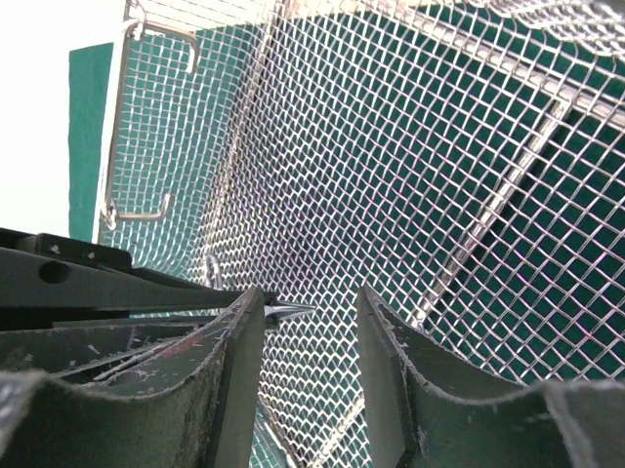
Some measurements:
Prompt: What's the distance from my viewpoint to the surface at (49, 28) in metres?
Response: about 0.663 m

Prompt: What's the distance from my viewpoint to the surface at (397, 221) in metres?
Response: about 0.161 m

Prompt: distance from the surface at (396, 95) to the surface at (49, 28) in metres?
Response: about 0.721 m

